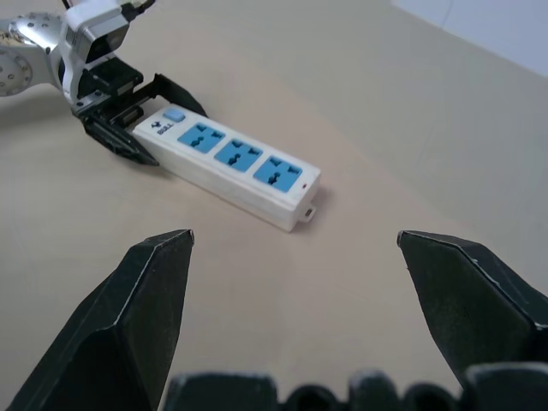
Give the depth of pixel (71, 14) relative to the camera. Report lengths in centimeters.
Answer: around 26.3 centimeters
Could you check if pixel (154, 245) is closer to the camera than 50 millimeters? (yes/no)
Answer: no
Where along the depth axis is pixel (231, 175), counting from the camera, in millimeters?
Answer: around 287 millimeters
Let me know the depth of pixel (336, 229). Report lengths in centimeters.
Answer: around 30.1 centimeters
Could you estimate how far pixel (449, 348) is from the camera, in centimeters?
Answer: around 7.8 centimeters
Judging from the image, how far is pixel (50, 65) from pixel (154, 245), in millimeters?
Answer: around 337 millimeters
